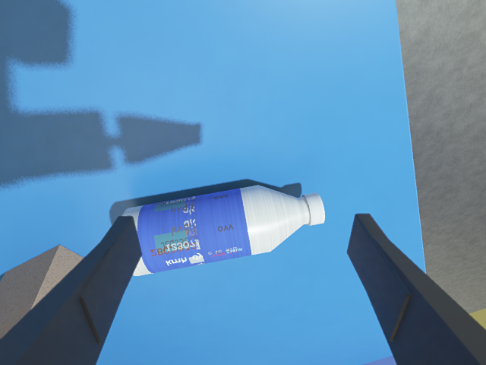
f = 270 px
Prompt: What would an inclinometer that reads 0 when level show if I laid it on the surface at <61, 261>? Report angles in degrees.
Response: 90°

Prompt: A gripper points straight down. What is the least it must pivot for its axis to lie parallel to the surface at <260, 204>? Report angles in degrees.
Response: 19°

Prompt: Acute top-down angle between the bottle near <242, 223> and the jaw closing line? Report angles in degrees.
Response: 6°

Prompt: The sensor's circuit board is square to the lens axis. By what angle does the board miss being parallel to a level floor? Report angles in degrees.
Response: 42°

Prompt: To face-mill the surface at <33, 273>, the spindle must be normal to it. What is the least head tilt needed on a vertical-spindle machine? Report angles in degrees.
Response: 90°

